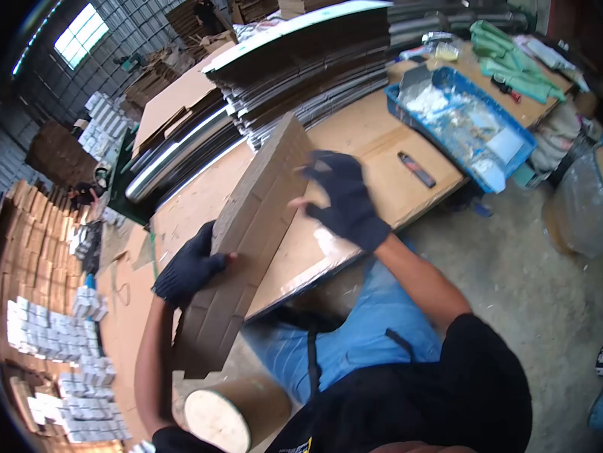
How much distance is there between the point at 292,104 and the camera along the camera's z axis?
0.540 meters

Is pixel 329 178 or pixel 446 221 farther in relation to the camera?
pixel 446 221

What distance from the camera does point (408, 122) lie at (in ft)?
1.560

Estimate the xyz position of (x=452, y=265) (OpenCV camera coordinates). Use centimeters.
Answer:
(80.4, 21.0, 103.9)

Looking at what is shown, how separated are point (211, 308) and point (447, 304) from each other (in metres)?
0.407

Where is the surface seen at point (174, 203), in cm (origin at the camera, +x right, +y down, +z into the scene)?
(-42.5, -7.9, 68.8)

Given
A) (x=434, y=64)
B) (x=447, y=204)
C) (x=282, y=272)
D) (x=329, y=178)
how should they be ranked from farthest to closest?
(x=447, y=204) → (x=434, y=64) → (x=282, y=272) → (x=329, y=178)

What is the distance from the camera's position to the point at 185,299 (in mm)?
331

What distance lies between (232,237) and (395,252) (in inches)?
10.65

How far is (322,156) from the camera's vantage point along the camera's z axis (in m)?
0.355

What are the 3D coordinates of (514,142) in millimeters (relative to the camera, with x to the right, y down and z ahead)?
(509, -210, 353)

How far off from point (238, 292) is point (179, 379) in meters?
1.451

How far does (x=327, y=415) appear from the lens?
0.970 feet

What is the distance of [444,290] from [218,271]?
372 mm

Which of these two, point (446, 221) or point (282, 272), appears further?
point (446, 221)

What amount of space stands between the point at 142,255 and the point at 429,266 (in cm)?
245.9

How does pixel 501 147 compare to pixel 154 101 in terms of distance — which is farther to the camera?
pixel 154 101

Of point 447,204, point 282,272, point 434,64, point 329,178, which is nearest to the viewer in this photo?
point 329,178

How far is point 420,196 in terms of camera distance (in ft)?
1.400

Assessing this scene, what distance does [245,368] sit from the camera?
4.118 feet

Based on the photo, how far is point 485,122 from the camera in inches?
15.47

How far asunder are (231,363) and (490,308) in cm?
149.8

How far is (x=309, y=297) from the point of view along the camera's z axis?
122.1 centimetres
